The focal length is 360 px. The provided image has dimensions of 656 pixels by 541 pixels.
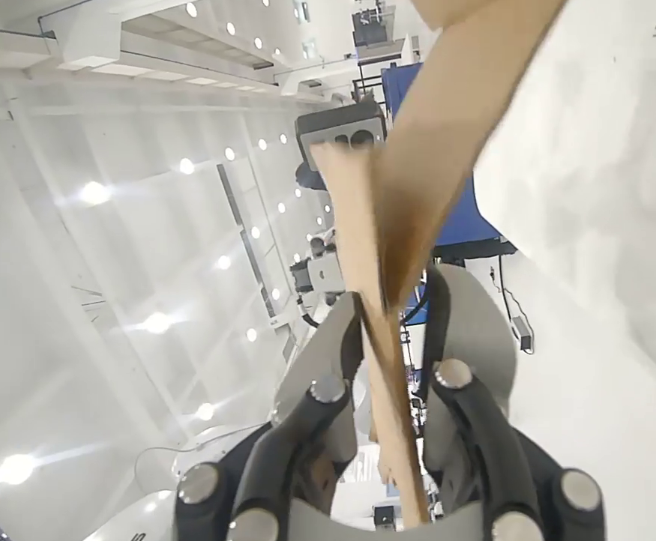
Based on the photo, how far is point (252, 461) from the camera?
7.4 cm

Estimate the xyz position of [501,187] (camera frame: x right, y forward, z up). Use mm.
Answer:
(251, 490, 118)

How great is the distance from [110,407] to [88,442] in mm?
389

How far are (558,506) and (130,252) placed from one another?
17.043 feet

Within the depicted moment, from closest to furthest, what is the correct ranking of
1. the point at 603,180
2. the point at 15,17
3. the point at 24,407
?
the point at 603,180 < the point at 24,407 < the point at 15,17

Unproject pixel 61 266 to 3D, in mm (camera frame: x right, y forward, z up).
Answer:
(-2692, 3964, 37)

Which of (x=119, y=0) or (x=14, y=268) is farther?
(x=119, y=0)

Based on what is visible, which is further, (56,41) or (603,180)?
(56,41)

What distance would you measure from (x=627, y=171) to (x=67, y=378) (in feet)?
14.967

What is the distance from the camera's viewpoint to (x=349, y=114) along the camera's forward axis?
273 mm

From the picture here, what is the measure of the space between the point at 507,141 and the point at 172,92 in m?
6.525

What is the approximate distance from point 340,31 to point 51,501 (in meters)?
7.716

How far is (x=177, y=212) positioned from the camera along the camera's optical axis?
5.460m

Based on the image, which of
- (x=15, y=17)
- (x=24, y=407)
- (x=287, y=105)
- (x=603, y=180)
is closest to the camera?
(x=603, y=180)

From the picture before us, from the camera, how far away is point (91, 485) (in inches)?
141.67

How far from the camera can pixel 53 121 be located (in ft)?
13.872

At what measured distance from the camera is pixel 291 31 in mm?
7009

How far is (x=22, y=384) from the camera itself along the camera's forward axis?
337.8 centimetres

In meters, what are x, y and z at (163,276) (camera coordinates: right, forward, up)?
(-2.085, 4.976, -0.094)

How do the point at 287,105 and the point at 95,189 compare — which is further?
the point at 287,105

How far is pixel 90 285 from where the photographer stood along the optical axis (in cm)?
416.0

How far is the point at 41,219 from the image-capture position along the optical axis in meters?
3.892

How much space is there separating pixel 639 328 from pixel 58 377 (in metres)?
4.527
